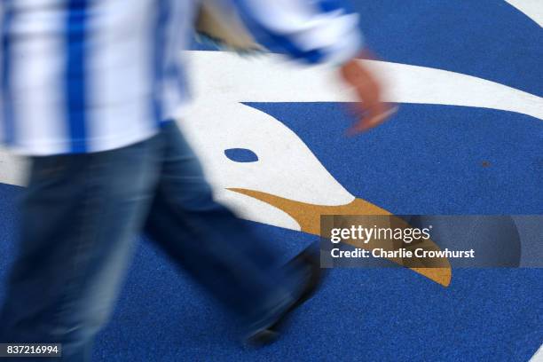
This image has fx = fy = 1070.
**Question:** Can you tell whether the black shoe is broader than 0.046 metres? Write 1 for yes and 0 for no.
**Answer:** 1

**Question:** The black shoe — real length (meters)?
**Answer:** 0.27 metres

